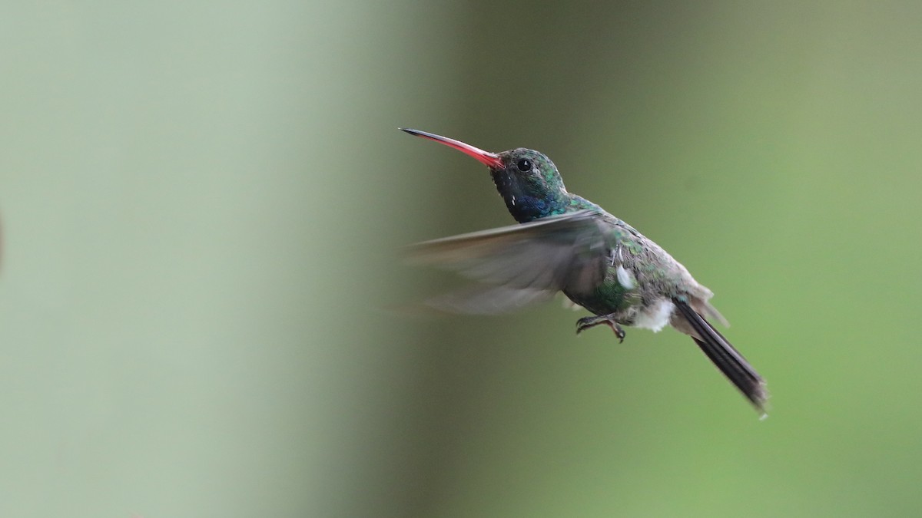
From this vantage point, how far off is the hummingbird seen at <576, 264>? -> Its depth is about 21.7 centimeters.
I want to know how far the hummingbird seen at <576, 264> is from point <622, 294>. -> Straight line: 1.8 centimeters.
Please verify whether the lens is less than 10 centimeters from point <600, 287>. Return a boolean. -> false
What's the distance from my viewpoint to point <529, 176>? -> Point <529, 176> sits about 22.5 centimeters away.
Please tell me the depth of point <621, 272> as seen from the camera. -> It's roughly 22.9 centimeters from the lens.
dist point <600, 287> to point <621, 272>? -> Best guess: 0.5 centimeters.
What's the distance from my viewpoint to point <622, 294>? -> 23.0 centimeters.
